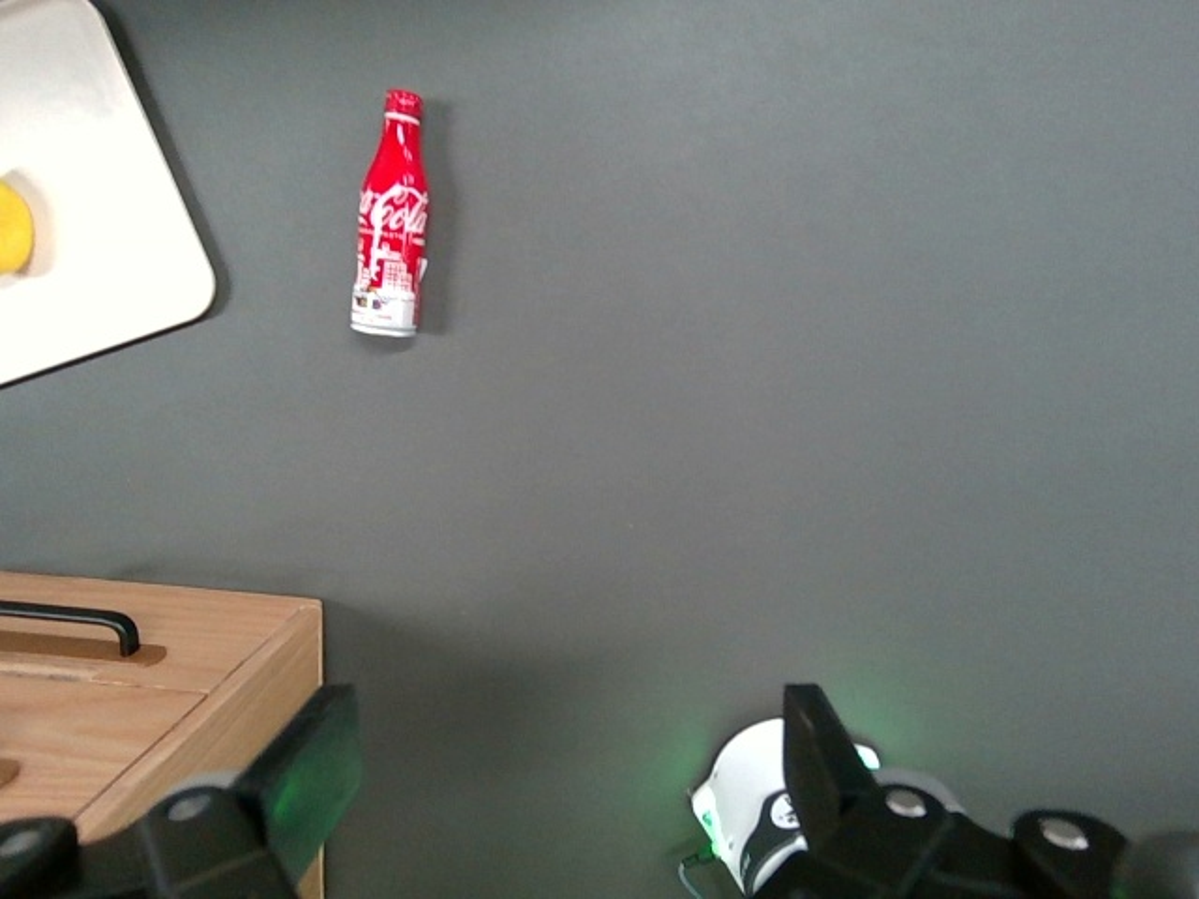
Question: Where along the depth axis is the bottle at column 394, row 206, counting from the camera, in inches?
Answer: Looks like 22 in.

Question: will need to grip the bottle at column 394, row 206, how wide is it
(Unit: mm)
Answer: It's about 49 mm across.

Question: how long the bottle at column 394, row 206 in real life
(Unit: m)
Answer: Probably 0.18 m.

